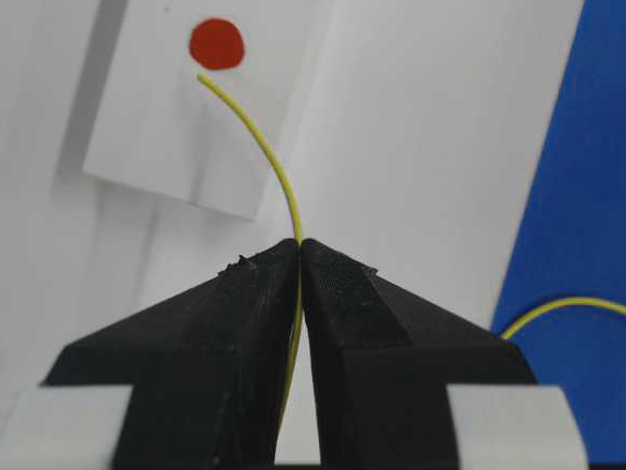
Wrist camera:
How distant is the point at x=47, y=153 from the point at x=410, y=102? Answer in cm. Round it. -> 12 cm
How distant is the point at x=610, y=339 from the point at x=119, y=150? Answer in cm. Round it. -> 19 cm
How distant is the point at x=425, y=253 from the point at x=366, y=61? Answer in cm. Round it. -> 7 cm
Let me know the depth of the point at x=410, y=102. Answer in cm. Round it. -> 23 cm
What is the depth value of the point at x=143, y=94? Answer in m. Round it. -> 0.20 m
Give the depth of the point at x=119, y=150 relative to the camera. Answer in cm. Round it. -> 20 cm
